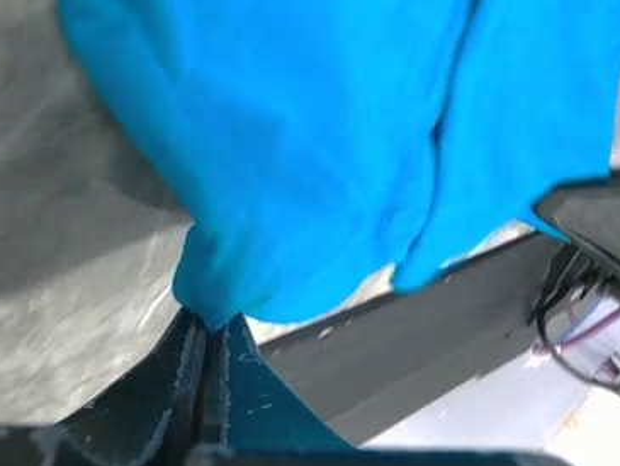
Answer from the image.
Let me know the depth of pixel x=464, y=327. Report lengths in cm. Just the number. 36.8
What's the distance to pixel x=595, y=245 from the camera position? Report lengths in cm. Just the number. 26.8
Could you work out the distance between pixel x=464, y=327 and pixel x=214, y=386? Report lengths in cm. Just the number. 29.2
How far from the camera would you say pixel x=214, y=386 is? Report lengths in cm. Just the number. 9.4
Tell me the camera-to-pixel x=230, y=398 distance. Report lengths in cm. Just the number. 8.8
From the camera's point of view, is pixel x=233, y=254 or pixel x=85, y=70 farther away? pixel x=233, y=254
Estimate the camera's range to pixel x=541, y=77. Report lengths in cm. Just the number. 22.9
